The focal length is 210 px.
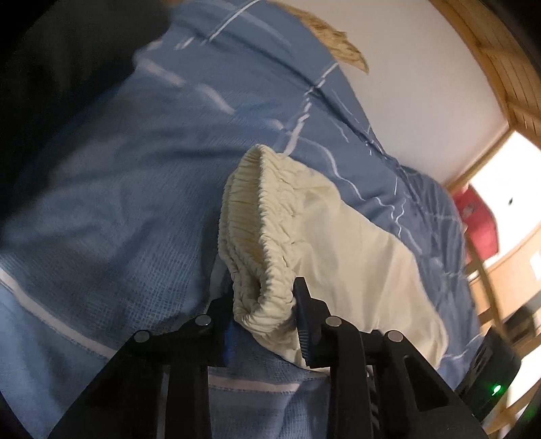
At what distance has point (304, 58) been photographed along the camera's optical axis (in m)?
0.44

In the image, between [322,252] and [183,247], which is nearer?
[183,247]

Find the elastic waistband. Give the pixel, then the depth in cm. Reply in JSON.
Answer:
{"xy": [250, 236], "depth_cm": 10.5}

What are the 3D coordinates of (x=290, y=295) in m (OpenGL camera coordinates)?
(0.011, -0.032, -0.095)

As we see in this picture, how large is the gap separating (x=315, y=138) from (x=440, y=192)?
0.95m

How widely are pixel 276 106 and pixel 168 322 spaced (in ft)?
0.96

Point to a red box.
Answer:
(480,223)

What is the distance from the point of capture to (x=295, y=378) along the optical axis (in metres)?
0.10

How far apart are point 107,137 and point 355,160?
368 mm

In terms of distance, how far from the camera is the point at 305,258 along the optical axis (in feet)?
0.49

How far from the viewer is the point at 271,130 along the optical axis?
225mm

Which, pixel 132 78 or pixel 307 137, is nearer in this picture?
pixel 132 78

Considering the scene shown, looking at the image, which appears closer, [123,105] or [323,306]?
[323,306]

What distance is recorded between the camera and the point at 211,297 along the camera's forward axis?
0.11 meters

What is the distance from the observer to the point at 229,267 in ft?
0.35

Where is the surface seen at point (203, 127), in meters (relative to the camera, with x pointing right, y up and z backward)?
(-0.061, 0.096, -0.173)

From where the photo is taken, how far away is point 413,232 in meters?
0.42

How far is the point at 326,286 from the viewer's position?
0.503 feet

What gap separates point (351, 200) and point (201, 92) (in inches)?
9.84
